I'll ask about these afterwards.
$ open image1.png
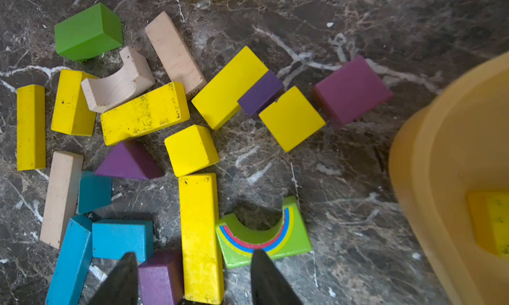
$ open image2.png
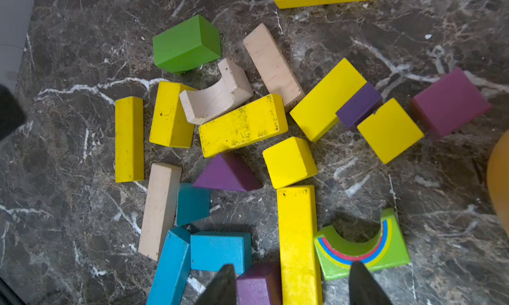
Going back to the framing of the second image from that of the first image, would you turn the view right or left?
left

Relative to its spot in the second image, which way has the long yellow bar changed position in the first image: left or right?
left

